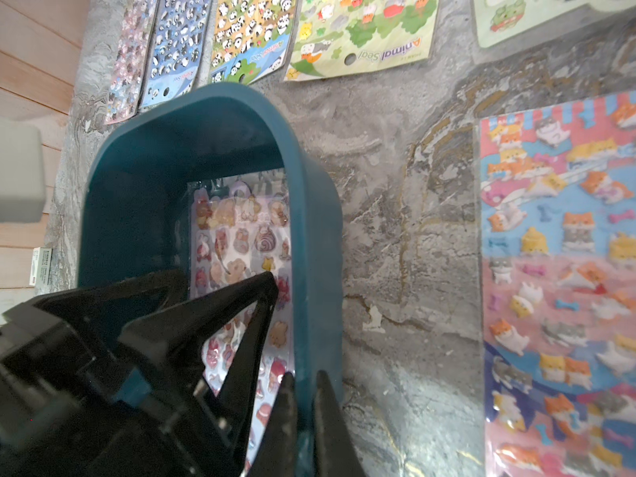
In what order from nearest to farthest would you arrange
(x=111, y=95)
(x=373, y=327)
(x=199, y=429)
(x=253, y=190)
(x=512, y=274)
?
(x=199, y=429)
(x=512, y=274)
(x=373, y=327)
(x=253, y=190)
(x=111, y=95)

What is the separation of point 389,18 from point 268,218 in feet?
0.440

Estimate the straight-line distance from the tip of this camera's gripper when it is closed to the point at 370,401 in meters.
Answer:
0.067

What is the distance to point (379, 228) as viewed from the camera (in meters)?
0.153

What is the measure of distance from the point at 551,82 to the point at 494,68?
0.025 meters

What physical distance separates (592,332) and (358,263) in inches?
3.87

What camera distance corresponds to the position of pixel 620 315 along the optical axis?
0.341 ft

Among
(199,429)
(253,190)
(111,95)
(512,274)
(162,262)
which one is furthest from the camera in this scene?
(111,95)

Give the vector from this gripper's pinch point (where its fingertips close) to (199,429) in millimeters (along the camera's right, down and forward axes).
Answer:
(-41, 17, 3)

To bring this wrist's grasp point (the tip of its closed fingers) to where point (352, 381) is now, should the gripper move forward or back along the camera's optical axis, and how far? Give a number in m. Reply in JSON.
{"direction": "forward", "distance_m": 0.056}

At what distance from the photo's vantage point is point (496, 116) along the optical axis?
13.0cm

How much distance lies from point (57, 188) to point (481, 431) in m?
0.626

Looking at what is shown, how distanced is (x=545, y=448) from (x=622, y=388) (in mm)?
35

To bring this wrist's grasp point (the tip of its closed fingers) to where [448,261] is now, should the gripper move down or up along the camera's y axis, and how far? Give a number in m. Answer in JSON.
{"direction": "up", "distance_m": 0.039}

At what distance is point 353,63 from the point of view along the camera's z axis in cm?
17.0

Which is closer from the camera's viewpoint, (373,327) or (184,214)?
(373,327)

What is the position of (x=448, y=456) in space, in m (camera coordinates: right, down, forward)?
(0.060, 0.094, 0.126)

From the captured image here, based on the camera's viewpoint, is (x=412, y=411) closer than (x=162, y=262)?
Yes

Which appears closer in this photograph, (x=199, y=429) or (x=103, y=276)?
(x=199, y=429)

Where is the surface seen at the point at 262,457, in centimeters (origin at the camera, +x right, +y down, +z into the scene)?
(-1.3, 4.7, 6.1)

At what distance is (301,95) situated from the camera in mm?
190

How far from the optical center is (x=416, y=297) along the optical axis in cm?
14.0

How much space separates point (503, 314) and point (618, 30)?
0.383 ft

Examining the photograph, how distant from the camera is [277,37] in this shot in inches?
8.04

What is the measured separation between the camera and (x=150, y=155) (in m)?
0.162

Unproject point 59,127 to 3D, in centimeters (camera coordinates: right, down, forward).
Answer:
(-49.9, -19.9, 49.1)

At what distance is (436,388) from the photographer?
13.1 cm
